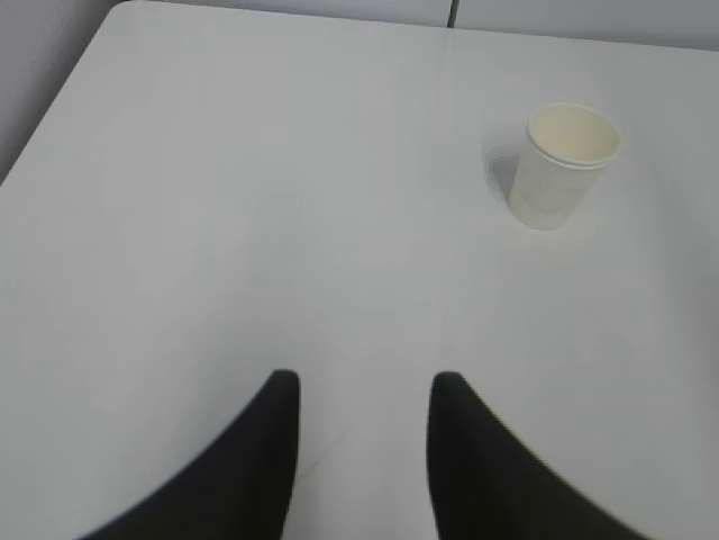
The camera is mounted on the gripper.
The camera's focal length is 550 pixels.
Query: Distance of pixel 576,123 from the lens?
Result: That's 45.4 cm.
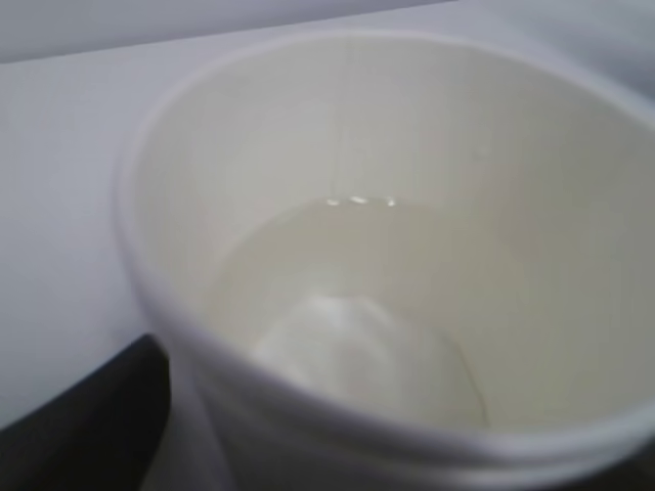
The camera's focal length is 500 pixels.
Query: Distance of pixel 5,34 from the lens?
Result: That's 23.8 cm.
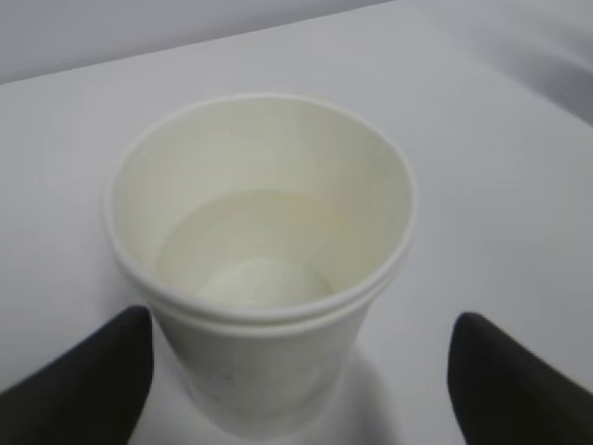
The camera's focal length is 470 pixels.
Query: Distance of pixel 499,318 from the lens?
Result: That's 18.6 cm.
